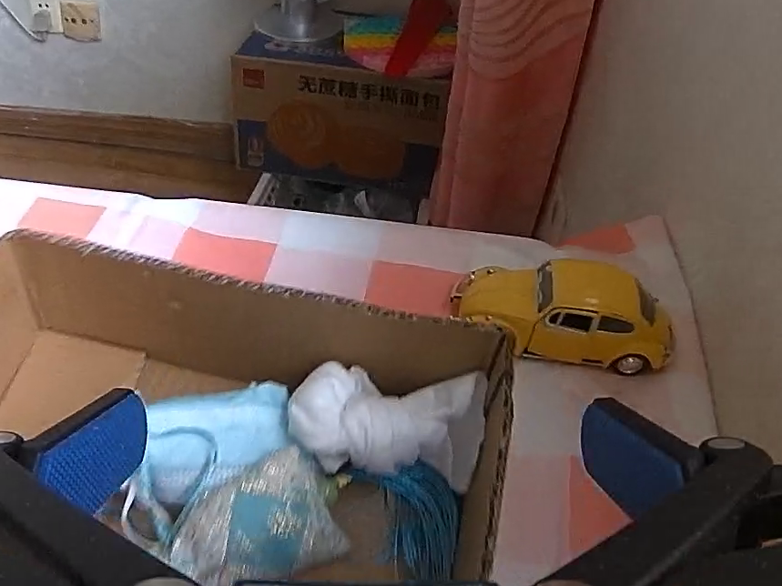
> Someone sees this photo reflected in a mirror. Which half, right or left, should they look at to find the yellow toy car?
left
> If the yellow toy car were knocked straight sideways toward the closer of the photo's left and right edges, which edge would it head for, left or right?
right
